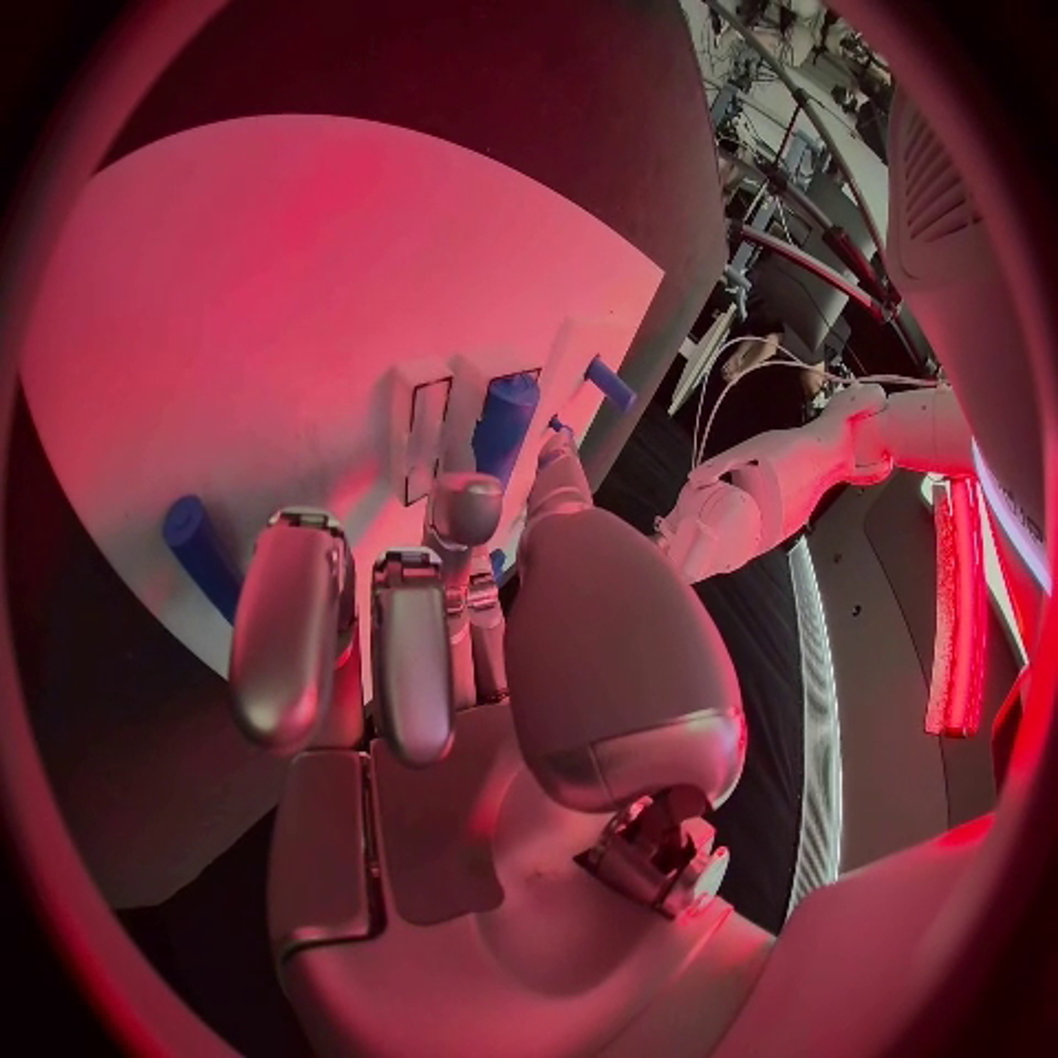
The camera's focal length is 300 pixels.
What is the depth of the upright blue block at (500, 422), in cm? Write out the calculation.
Actual span ≈ 2.3 cm
Edge pixels: (481, 416), (527, 431)
Span in pixels = √((527 − 481)² + (431 − 416)²) = 48 px
Depth = focal length × actual span ÷ span in pixels = 300 × 2.3 ÷ 48 = 14.4 cm
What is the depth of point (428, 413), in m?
0.115
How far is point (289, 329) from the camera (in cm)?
6.2
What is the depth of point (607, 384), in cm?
21.8
